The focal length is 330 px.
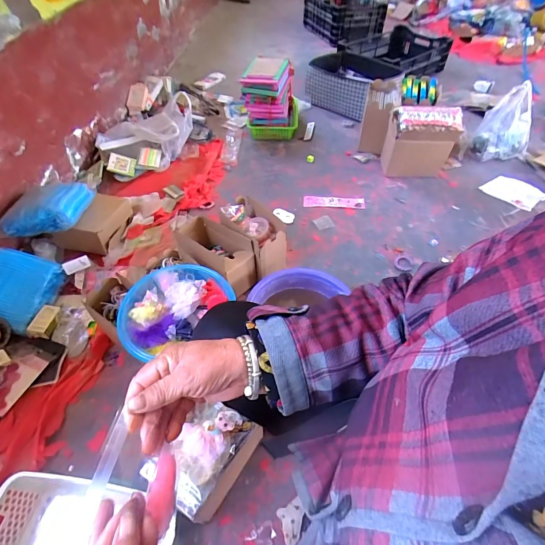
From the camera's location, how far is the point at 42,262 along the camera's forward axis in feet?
3.184

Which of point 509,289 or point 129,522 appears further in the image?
point 129,522

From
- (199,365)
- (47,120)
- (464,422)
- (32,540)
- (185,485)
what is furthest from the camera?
(47,120)

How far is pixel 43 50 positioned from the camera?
1170mm

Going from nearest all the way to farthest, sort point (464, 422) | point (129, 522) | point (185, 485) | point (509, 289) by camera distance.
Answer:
1. point (464, 422)
2. point (509, 289)
3. point (129, 522)
4. point (185, 485)

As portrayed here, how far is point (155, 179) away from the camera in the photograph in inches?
55.83

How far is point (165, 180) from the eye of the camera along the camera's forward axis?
143.3 cm

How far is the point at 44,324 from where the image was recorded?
2.912ft

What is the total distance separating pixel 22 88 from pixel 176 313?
98.6 centimetres

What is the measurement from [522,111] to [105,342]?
1797mm

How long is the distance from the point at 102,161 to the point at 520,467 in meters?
1.579

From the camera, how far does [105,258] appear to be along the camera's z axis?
105.8 cm

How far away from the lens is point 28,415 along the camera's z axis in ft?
2.483

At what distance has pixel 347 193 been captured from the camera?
4.338ft

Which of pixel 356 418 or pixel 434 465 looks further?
pixel 356 418

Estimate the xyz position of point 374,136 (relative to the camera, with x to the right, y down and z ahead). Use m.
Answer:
(0.449, -0.598, 1.440)

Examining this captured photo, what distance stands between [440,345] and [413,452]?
8.9cm

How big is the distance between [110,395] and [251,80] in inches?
53.69

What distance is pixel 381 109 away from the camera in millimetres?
1359

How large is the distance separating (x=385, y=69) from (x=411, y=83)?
0.463 meters

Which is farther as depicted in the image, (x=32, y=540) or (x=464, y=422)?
(x=32, y=540)

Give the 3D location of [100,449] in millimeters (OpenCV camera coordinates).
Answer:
(-385, 395, 732)

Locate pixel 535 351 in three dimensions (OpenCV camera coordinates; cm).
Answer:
(13.4, 4.0, 16.7)
